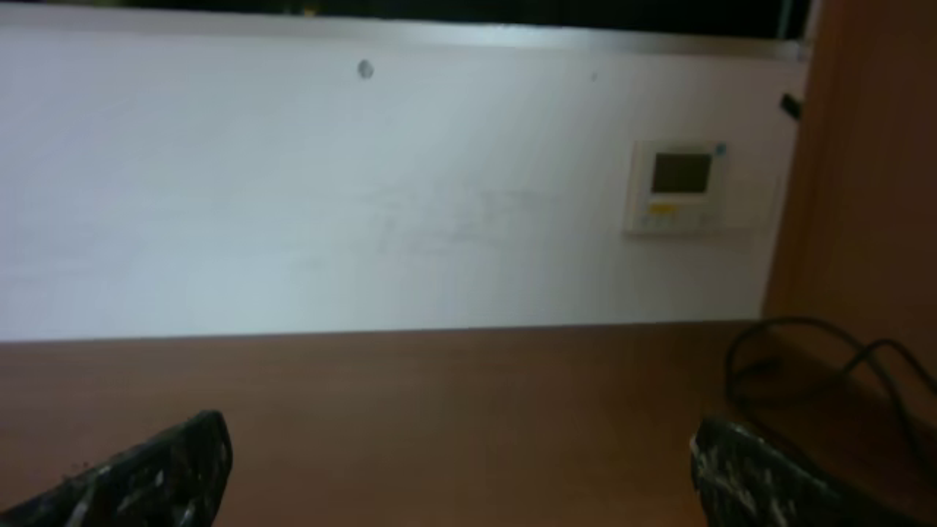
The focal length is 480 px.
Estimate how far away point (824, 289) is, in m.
0.627
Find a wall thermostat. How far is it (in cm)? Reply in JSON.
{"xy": [677, 188], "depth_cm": 64.3}
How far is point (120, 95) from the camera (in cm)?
53.4
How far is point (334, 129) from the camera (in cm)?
57.5
